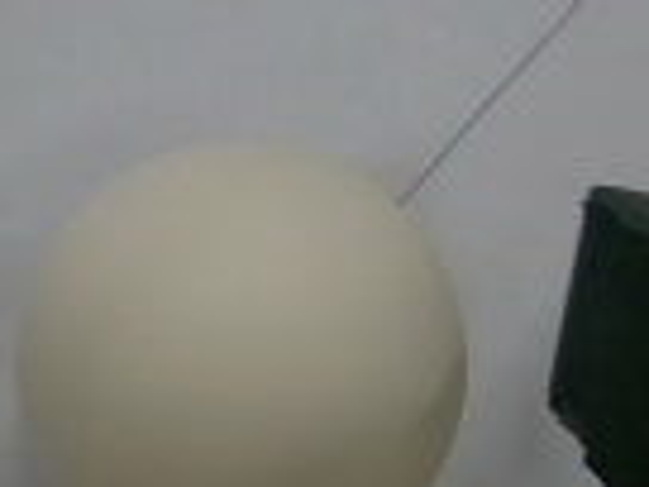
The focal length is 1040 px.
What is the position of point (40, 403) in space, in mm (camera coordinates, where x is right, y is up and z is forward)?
(-23, -13, 81)

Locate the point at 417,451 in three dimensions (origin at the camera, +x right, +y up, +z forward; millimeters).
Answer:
(7, -17, 86)

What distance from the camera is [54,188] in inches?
4.61

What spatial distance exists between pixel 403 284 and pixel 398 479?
0.02 meters

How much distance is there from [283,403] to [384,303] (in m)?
0.01

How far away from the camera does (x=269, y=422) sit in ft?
0.25

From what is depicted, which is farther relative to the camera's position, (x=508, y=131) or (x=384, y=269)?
(x=508, y=131)

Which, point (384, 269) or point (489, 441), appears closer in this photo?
point (384, 269)

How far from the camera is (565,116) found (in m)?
0.14

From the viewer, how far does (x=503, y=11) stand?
14.5 cm

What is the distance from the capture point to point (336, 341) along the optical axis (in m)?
0.08

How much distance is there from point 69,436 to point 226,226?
0.068 ft

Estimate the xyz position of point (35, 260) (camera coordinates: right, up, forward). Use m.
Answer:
(-0.032, -0.002, 0.113)

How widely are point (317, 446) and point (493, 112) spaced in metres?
0.07

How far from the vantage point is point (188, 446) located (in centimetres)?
7.7

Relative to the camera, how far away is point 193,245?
78 millimetres

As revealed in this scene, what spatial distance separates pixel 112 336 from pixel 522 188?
2.79 inches

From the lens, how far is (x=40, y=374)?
8.0cm

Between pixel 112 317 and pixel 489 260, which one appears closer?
pixel 112 317

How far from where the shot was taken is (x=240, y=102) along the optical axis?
129 millimetres
